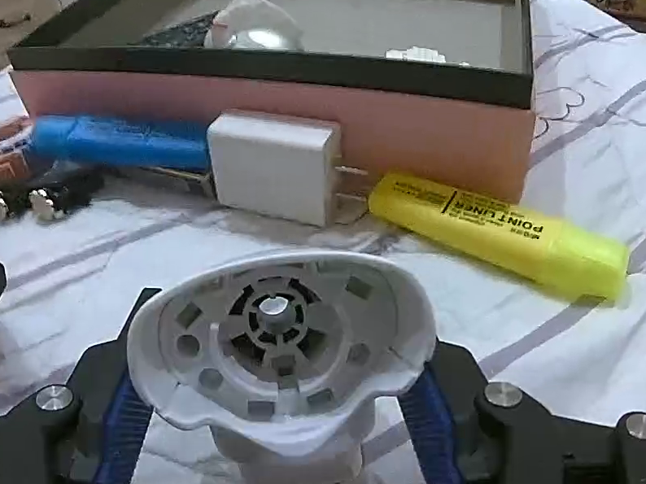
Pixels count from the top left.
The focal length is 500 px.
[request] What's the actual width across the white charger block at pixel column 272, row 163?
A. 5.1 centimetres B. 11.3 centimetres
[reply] A
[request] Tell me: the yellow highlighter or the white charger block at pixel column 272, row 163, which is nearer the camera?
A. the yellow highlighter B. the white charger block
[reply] A
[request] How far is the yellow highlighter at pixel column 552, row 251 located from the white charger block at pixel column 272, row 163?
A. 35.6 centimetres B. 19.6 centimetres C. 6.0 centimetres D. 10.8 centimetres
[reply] D
